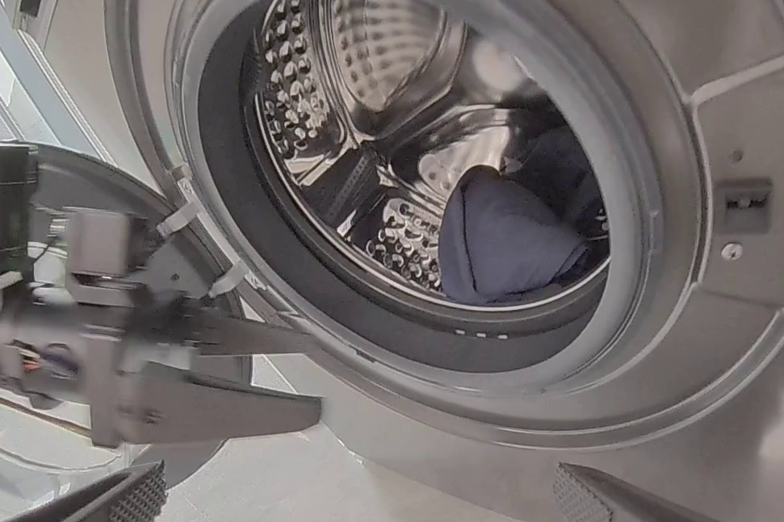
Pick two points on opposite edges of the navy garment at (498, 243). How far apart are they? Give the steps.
Physical span ≈ 12.5 cm
Edge pixels: (447, 297), (541, 198)
Span in the image = sqrt((541 - 447)^2 + (297 - 198)^2) = 137 px
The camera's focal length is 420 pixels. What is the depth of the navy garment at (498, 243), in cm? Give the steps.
Distance from the camera = focal length * physical span / span in the image = 420 * 12.5 / 137 = 38.3 cm
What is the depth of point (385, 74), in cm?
50.8
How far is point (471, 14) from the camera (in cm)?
13.3
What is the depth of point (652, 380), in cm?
19.9
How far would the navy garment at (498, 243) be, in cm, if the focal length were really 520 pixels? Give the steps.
Distance from the camera = focal length * physical span / span in the image = 520 * 12.5 / 137 = 47.4 cm
